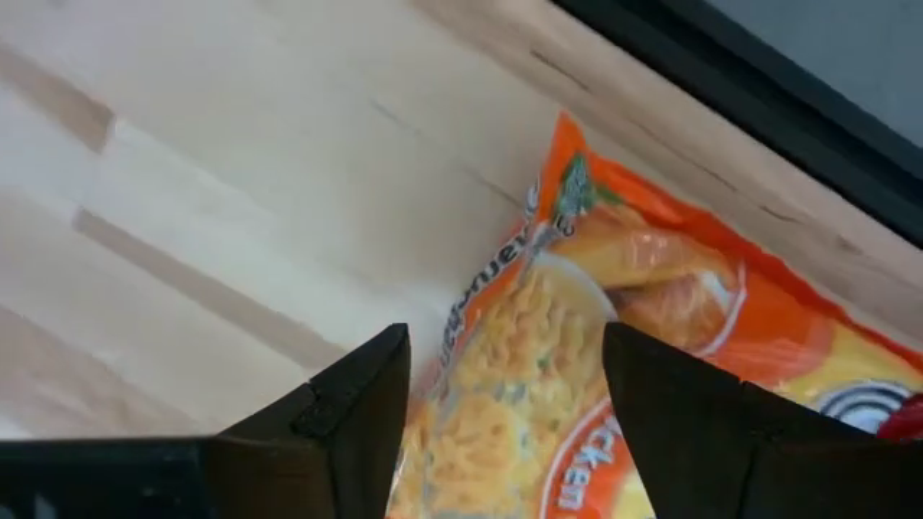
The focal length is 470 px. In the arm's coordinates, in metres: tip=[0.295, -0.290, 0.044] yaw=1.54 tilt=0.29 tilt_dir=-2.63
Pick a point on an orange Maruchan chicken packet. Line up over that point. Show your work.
Orange Maruchan chicken packet: pixel (541, 353)
Where the gripper would land: (512, 329)
Gap right in the image ~ 0.007 m
Gap up in the image ~ -0.007 m
Image right, in the arm's axes = (cos(yaw), sin(yaw)) = (cos(1.54), sin(1.54)) = (0.031, 1.000)
Image up, in the arm's axes = (-sin(yaw), cos(yaw)) = (-1.000, 0.031)
Move = gap right * image right + gap up * image up = 0.007 * (0.031, 1.000) + (-0.007) * (-1.000, 0.031) = (0.007, 0.007) m
New position = tip + move = (0.295, -0.290) + (0.007, 0.007) = (0.302, -0.283) m
Distance to move = sqrt(0.007**2 + 0.007**2) = 0.010 m
Lined up before the move (within 0.02 m)? 0.010 < 0.02, so yes
